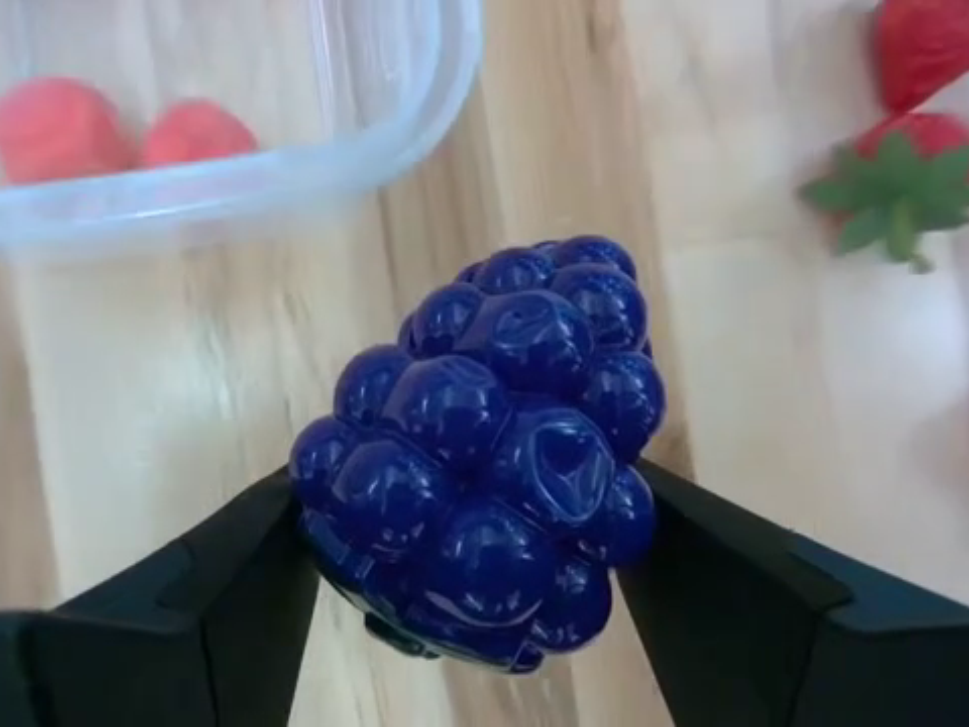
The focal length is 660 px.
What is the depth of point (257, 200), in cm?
9.3
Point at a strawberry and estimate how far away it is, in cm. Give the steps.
Location: (907, 182)
Edges: (855, 141), (945, 229)
Span in the image = √((945 − 855)² + (229 − 141)²) = 126 px
Real span ≈ 3.2 cm
Distance from the camera = focal length × real span / span in the image = 660 × 3.2 / 126 = 16.8 cm
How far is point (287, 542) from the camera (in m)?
0.081
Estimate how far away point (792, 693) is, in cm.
6.1
